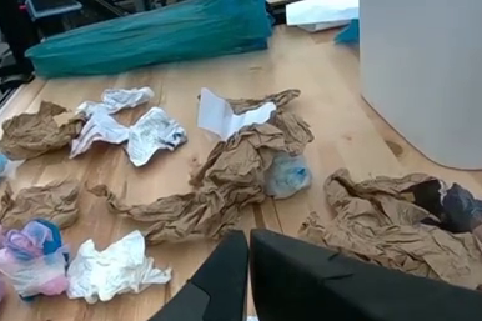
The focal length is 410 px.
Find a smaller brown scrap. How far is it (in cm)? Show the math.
Pixel: (49, 201)
Edge pixels: (1, 205), (76, 203)
Apparent span = √((76 - 1)² + (205 - 203)²) = 75 px
Actual span ≈ 7.3 cm
Distance from the camera = focal length × actual span / apparent span = 410 × 7.3 / 75 = 39.9 cm
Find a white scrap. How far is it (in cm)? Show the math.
Pixel: (113, 271)
Edge pixels: (67, 276), (152, 258)
Apparent span = √((152 - 67)² + (276 - 258)²) = 87 px
Actual span ≈ 6.5 cm
Distance from the camera = focal length × actual span / apparent span = 410 × 6.5 / 87 = 30.6 cm
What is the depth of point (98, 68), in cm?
65.9
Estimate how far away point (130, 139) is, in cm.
43.5
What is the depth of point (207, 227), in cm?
31.0
